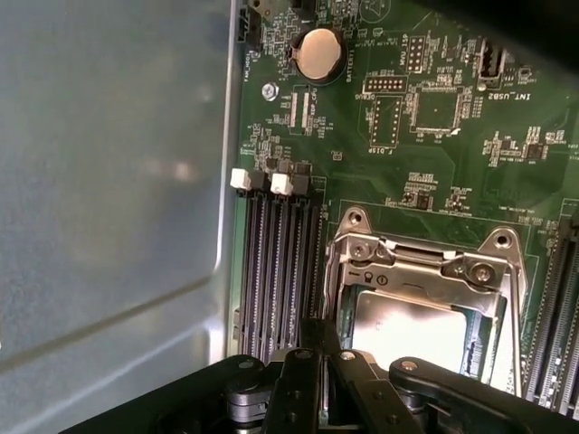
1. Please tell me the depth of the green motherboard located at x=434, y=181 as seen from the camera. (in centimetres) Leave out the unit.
13.7
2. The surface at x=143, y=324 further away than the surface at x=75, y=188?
yes
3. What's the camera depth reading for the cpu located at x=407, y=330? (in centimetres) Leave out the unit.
14.1
